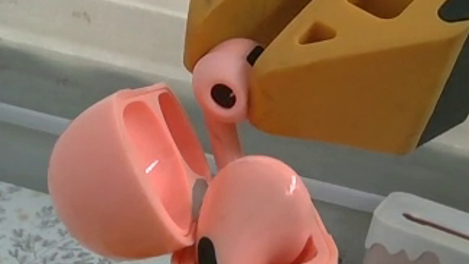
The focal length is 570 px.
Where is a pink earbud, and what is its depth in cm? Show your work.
Location: (257, 220)
Opposite edges: (199, 214), (316, 214)
Apparent size = 316 − 199 = 117 px
Actual size ≈ 1.5 cm
Distance from the camera = focal length × actual size / apparent size = 570 × 1.5 / 117 = 7.3 cm
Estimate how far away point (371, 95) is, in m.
0.102
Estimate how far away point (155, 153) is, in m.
0.075
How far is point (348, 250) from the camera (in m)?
0.819
